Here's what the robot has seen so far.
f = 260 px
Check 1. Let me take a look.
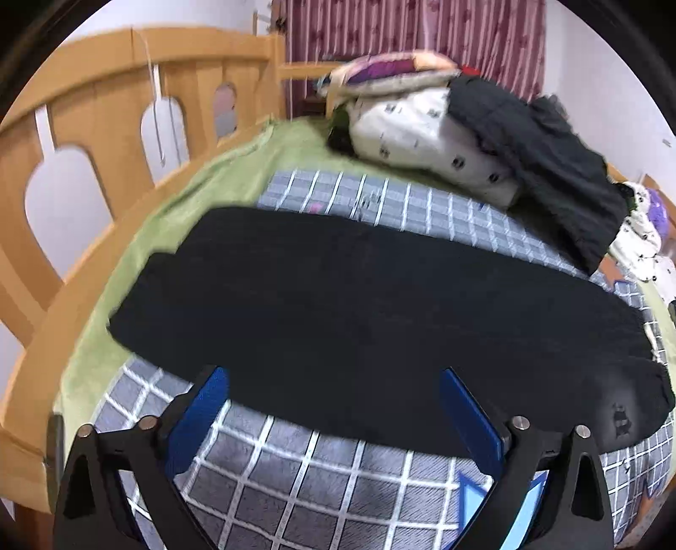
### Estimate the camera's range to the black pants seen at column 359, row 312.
258 mm.

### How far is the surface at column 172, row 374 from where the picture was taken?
215 mm.

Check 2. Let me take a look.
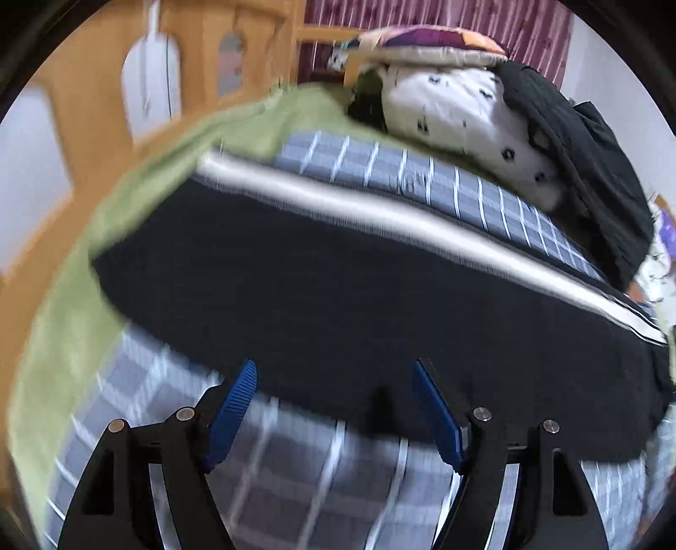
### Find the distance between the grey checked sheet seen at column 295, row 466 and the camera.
120 mm.

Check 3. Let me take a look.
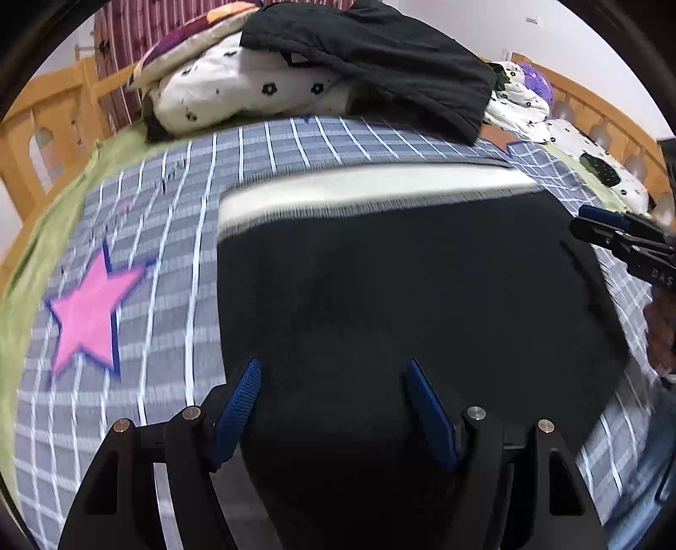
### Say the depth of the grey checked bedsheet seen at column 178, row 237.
225 mm.

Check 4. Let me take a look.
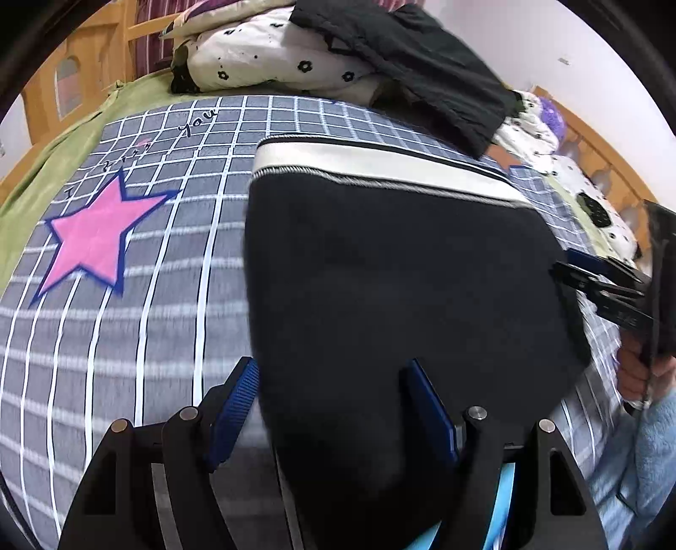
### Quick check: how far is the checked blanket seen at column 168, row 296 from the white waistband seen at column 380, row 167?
191 mm.

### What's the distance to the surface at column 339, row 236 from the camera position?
163 mm.

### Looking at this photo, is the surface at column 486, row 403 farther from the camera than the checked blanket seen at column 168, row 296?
No.

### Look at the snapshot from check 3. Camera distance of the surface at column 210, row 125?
415 mm.

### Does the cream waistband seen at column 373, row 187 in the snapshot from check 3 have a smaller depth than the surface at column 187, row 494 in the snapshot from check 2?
No.

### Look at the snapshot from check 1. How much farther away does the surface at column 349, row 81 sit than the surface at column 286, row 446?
263 mm.

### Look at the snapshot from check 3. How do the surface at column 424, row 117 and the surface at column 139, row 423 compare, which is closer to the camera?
The surface at column 139, row 423.

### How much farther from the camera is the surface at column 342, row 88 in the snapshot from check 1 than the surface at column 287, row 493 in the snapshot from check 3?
420 mm.

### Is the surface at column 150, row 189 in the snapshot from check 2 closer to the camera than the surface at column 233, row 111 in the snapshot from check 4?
Yes.

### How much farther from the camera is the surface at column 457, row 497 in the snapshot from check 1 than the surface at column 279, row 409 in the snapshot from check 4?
42 mm.

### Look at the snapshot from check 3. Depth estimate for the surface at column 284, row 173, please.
180 mm.

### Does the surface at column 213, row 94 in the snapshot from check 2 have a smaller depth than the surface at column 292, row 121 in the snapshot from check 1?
Yes.

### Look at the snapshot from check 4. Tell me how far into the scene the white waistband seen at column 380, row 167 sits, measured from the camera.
197 mm.

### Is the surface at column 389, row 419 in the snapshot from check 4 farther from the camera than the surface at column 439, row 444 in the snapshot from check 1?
No.

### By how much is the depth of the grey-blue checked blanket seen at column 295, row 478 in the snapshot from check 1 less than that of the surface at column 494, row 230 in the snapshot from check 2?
121 mm.

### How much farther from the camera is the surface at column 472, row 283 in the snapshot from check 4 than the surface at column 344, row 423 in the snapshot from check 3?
66 mm.

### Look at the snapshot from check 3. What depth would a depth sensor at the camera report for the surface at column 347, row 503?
85 mm.

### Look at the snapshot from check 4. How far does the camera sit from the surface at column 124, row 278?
152 mm.

